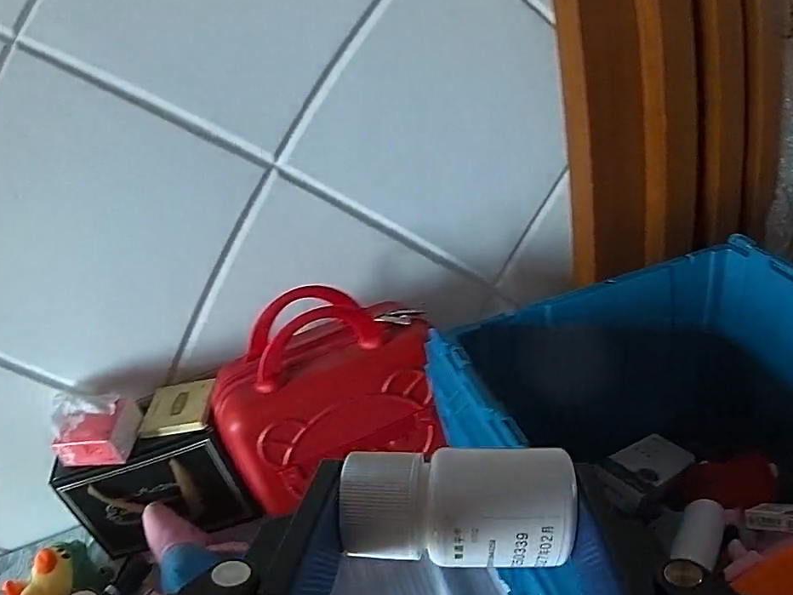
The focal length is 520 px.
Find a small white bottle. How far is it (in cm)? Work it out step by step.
Position in the image: (474, 507)
Endpoints: (340, 507), (576, 507)
Apparent span = 576 − 340 = 236 px
Real span ≈ 5.0 cm
Distance = focal length × real span / apparent span = 520 × 5.0 / 236 = 11.0 cm
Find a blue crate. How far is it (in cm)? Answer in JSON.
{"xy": [724, 346], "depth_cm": 61.7}
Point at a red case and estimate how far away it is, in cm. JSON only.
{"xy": [336, 388], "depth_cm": 59.5}
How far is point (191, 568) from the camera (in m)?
0.525
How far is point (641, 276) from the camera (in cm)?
54.5
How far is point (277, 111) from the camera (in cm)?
61.3
